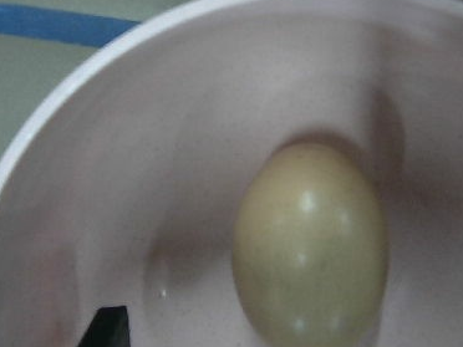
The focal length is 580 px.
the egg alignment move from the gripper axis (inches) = right: 0.1, up: 1.1
